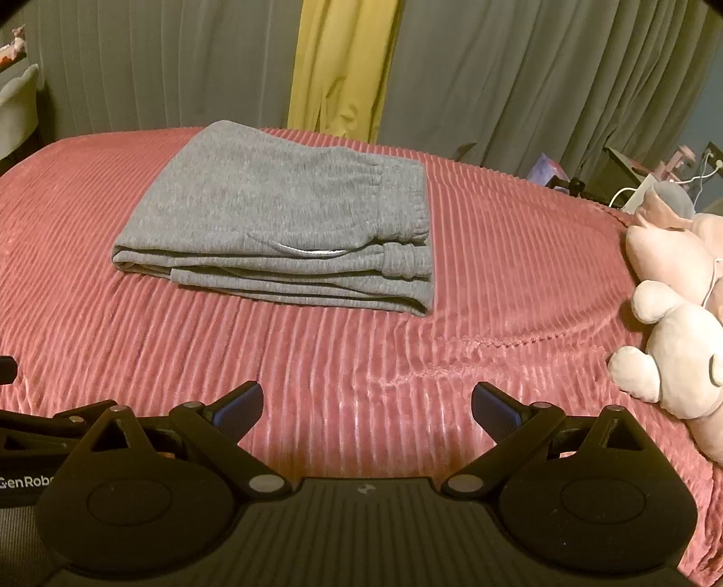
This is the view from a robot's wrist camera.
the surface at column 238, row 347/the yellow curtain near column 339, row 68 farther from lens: yellow curtain near column 339, row 68
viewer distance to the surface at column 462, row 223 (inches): 16
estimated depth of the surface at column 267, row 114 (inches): 41
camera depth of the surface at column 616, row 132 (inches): 40
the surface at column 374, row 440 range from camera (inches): 9
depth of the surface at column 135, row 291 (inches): 11
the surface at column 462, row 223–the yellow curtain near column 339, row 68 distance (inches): 35
